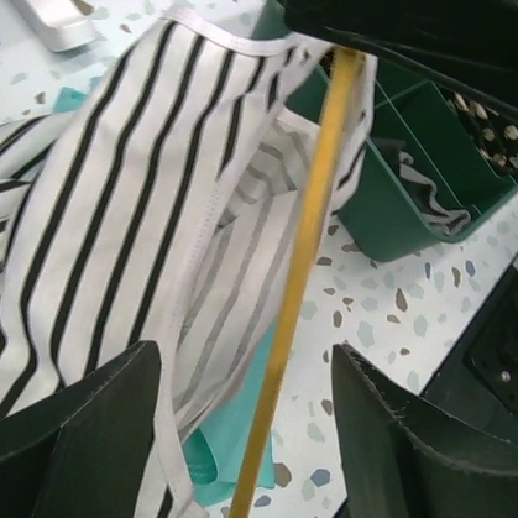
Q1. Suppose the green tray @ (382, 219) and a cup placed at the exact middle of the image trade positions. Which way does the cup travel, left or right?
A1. right

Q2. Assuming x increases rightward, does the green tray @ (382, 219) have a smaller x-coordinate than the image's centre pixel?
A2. no

